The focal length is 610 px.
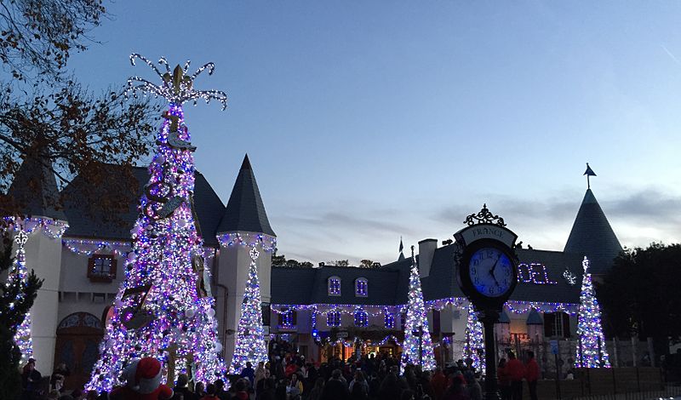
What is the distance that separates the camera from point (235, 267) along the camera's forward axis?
33312 millimetres

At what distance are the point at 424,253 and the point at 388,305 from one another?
16.0 ft

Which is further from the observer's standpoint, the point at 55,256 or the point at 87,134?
the point at 55,256

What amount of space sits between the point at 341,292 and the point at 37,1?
123 ft

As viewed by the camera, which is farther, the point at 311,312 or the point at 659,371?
the point at 311,312

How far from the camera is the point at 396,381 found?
11359 millimetres

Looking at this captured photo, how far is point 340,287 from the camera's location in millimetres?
46000

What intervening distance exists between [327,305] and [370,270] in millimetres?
5081

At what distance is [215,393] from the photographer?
35.6 feet

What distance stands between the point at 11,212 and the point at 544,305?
130 ft

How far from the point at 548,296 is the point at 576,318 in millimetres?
3071

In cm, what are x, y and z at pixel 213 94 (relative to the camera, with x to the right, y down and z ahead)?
(-418, -348, 2017)

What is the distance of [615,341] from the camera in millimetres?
29797

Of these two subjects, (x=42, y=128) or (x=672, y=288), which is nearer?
(x=42, y=128)

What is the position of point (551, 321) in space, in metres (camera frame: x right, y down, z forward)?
(15.15, 8.72, 44.19)

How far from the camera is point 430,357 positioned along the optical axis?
3284 centimetres

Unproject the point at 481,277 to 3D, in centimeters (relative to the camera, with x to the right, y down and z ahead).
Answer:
(245, 135, 1069)

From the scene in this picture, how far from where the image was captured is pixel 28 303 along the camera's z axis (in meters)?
11.1

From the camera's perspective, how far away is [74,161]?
1145 centimetres

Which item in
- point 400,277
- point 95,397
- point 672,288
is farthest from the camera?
point 400,277

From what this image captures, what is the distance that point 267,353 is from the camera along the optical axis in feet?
106

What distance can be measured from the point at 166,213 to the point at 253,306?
1151cm

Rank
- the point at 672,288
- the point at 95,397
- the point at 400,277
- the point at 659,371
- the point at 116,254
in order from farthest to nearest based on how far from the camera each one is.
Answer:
the point at 400,277 > the point at 672,288 > the point at 116,254 > the point at 659,371 > the point at 95,397
